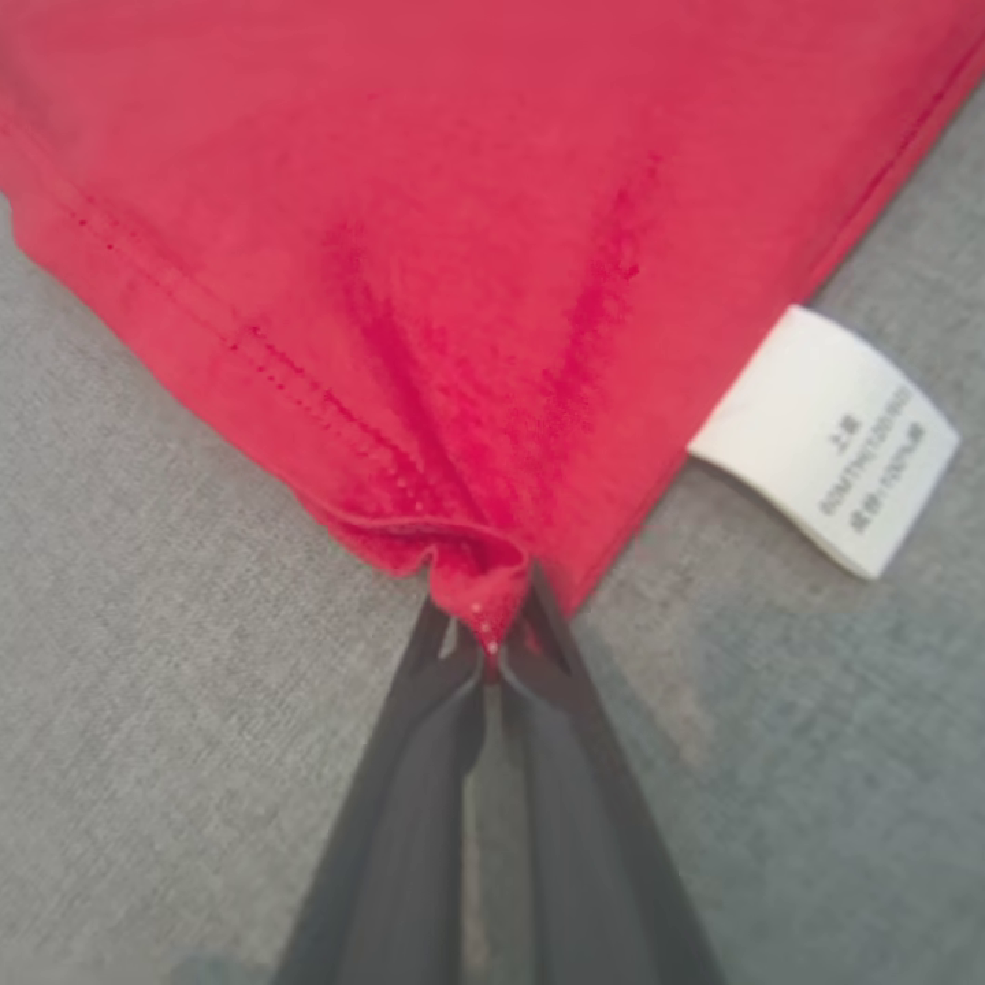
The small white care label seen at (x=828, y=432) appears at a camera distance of 8.9 centimeters.
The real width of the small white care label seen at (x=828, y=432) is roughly 3.0 centimeters.
